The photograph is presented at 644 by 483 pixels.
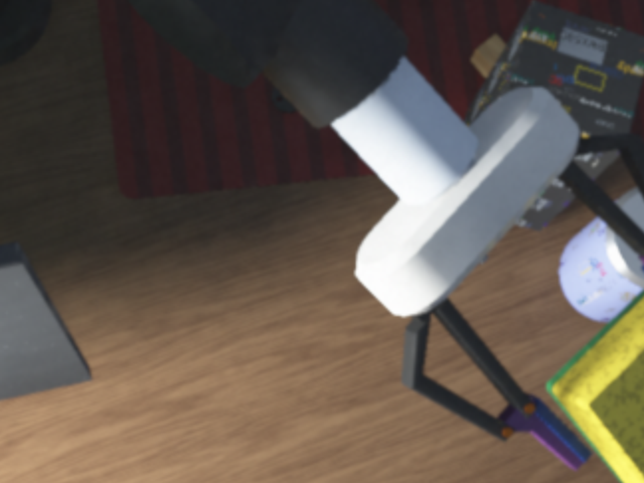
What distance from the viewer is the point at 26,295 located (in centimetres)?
55.3

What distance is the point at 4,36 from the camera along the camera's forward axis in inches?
36.68

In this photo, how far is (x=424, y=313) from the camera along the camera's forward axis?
0.634 meters

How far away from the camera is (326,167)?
3.168 feet

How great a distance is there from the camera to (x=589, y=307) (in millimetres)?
935

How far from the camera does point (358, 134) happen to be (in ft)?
1.995

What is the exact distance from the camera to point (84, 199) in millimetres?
950
